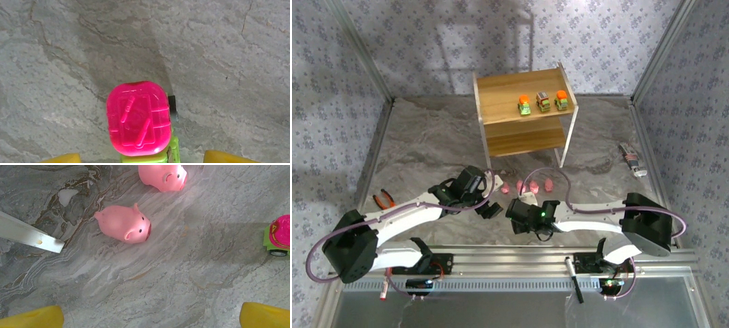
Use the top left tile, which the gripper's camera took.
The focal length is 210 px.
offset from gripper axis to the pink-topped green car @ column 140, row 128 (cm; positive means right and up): -0.1, +2.4
